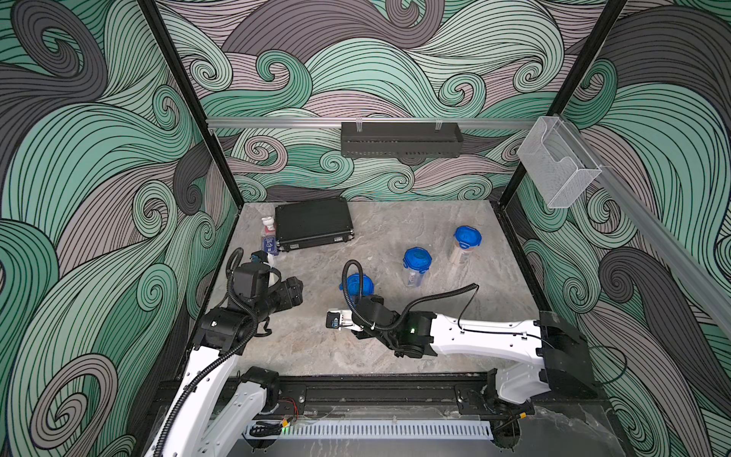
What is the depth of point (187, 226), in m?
0.907
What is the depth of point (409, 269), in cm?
86.6
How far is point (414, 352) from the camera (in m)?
0.526
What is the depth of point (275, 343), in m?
0.849
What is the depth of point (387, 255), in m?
1.061
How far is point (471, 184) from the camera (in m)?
1.214
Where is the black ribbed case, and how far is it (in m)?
(329, 221), 1.066 m
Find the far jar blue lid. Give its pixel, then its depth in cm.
(468, 237), 93.6 cm
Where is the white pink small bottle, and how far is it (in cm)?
(267, 233), 112.4 cm
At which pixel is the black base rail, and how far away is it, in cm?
(441, 393), 77.5 cm
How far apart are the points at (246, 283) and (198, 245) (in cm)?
57.9
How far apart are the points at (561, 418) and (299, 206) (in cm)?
106.1
